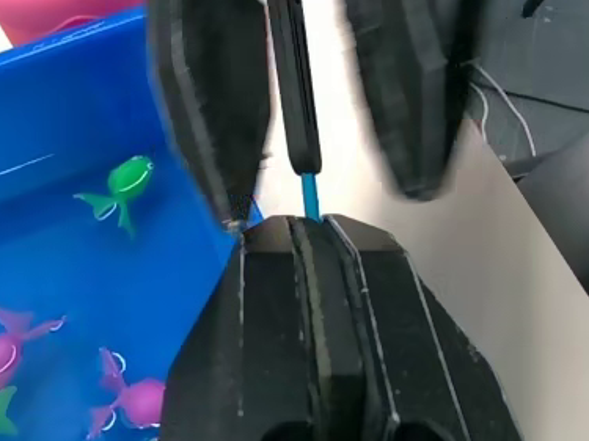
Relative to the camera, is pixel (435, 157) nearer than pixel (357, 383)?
no
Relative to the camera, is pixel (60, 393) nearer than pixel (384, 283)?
no
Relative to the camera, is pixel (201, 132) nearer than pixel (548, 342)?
yes
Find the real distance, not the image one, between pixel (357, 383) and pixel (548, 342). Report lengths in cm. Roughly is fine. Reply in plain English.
From pixel (357, 383) to pixel (548, 342) it is 23 cm.
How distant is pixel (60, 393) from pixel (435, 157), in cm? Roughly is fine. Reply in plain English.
Measured point to point, pixel (435, 157) and pixel (60, 393) are 20 cm apart.
